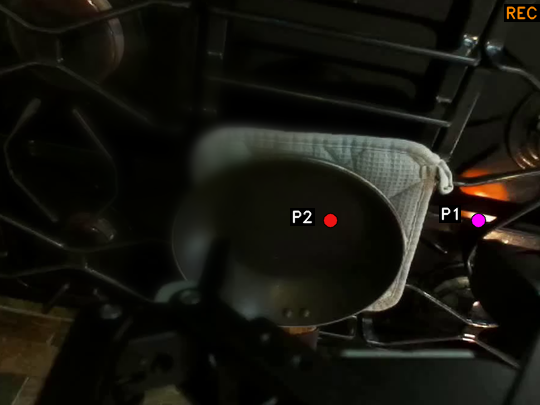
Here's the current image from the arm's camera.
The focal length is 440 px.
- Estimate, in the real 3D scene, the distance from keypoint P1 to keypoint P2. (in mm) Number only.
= 147
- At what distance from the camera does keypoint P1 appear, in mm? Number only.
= 417
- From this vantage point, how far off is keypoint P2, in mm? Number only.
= 382
